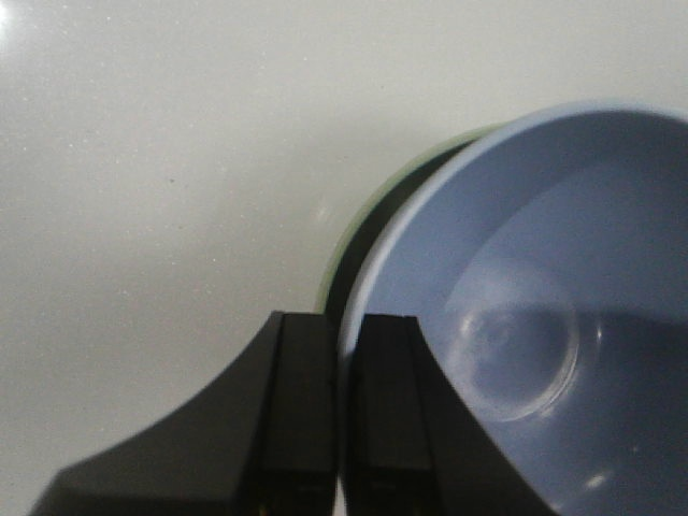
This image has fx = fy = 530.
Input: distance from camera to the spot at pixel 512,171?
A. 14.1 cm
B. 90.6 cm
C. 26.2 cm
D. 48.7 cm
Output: A
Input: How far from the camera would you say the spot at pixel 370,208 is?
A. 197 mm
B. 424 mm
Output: A
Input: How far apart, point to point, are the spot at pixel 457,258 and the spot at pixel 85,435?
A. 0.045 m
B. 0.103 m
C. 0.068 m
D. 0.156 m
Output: D
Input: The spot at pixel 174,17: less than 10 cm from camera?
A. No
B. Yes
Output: A
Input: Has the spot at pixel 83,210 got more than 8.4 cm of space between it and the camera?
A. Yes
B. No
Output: A
